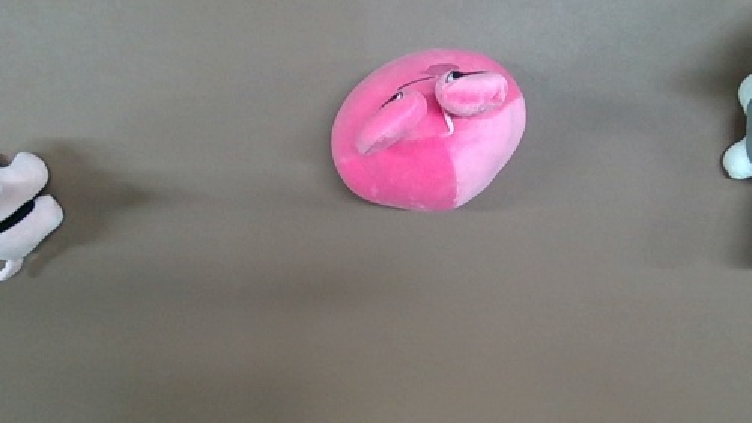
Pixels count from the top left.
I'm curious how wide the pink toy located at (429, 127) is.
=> 7 inches
